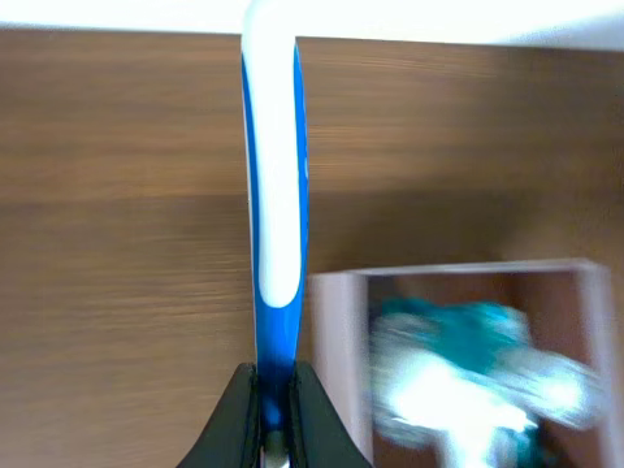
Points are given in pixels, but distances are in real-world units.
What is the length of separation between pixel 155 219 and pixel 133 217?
0.058 feet

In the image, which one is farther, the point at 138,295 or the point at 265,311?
the point at 138,295

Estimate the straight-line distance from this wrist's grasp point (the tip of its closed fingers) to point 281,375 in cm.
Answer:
1.4

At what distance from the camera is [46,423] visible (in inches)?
11.85

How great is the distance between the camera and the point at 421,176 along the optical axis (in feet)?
1.324

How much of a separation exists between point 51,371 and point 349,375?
0.226 m

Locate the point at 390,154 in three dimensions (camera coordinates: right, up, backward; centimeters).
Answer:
(7.2, 7.4, -39.9)

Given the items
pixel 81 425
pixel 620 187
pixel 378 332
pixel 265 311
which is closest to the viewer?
pixel 265 311

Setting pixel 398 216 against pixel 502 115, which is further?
pixel 502 115

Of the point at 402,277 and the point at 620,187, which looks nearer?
the point at 402,277

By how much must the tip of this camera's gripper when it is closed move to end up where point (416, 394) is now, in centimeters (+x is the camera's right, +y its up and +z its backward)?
(6.8, -5.8, -15.2)

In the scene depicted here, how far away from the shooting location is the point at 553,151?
44.5 centimetres

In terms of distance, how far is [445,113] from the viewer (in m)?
0.419

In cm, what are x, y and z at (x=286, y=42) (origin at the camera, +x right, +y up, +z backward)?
(-0.4, 2.9, -6.5)

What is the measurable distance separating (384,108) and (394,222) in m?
0.109

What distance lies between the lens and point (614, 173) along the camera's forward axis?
1.506 feet

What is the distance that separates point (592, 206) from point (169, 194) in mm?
414

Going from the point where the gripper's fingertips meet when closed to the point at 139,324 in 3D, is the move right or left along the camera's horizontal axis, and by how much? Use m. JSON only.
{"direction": "left", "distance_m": 0.129}

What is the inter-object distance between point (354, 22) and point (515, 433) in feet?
1.258

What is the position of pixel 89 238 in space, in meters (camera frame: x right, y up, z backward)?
(-0.179, -0.004, -0.325)

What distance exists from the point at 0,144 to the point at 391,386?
343 mm

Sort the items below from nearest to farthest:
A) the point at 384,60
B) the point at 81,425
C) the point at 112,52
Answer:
the point at 81,425, the point at 112,52, the point at 384,60

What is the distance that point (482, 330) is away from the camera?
257 millimetres

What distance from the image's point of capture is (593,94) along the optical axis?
46.9cm

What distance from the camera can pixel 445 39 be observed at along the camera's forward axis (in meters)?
0.441

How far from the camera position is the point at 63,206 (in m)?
0.323

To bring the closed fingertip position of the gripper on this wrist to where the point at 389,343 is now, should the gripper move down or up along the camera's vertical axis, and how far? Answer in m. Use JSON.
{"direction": "down", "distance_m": 0.034}
